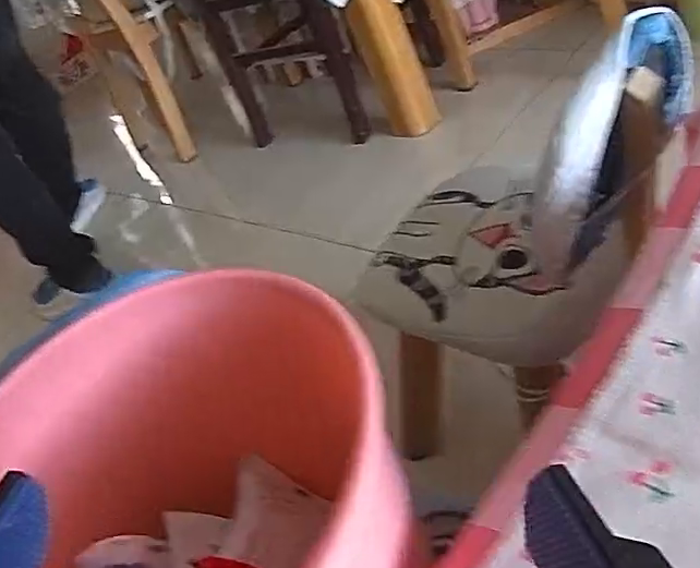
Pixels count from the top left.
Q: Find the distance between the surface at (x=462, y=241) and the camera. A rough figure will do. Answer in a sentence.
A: From the look of it, the surface at (x=462, y=241) is 0.7 m from the camera.
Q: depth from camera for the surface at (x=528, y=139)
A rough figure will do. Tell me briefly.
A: The scene depth at the surface at (x=528, y=139) is 1.3 m.
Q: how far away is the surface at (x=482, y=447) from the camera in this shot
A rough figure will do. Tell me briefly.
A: The surface at (x=482, y=447) is at a depth of 0.8 m.
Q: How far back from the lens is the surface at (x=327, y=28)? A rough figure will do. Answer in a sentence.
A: Measured from the camera, the surface at (x=327, y=28) is 1.4 m away.
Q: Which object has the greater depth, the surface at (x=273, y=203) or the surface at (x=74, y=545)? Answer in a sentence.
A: Comparing the surface at (x=273, y=203) with the surface at (x=74, y=545), the object at greater depth is the surface at (x=273, y=203).
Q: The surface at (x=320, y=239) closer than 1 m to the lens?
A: no
